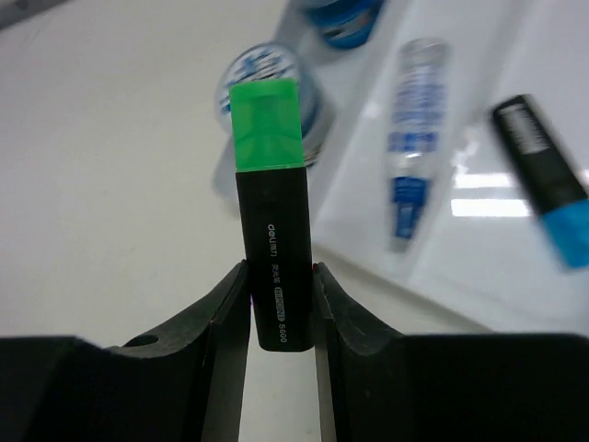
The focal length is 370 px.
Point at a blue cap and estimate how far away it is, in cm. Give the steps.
Location: (567, 223)
Opposite edges: (565, 206), (565, 261)
Apparent size = 261 - 206 = 55 px
True size ≈ 3.0 cm
Depth = focal length × true size / apparent size = 370 × 3.0 / 55 = 20.2 cm
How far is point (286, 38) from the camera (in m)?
0.288
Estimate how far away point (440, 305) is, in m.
0.229
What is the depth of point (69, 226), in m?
0.412
